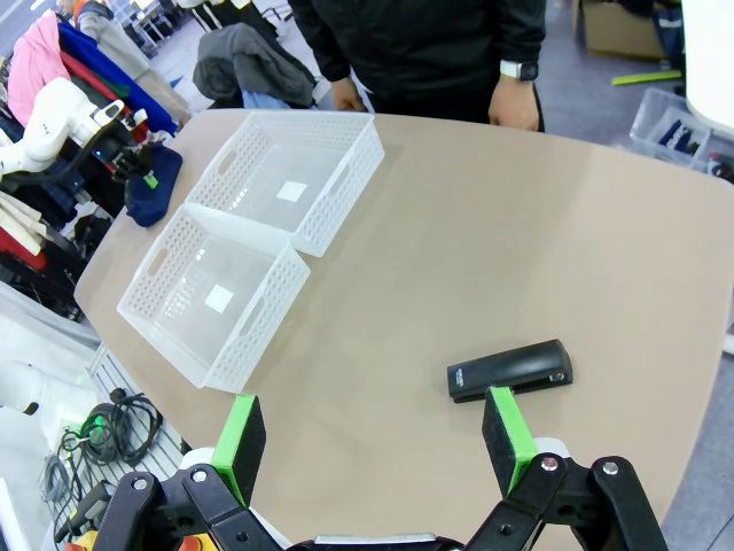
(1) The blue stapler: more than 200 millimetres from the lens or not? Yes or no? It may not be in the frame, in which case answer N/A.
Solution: N/A
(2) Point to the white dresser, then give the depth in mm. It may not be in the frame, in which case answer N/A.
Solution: N/A
(3) Relative to the camera, is pixel (576, 195) farther off than pixel (643, 79)? Yes or no?
Solution: No.
(4) What's the depth to the stapler? Report lengths in mm. A rough figure will do. It may not be in the frame, in which case answer N/A.
Solution: 352
(5) Out of pixel (434, 30) and pixel (124, 378), which is closer in?
Solution: pixel (434, 30)
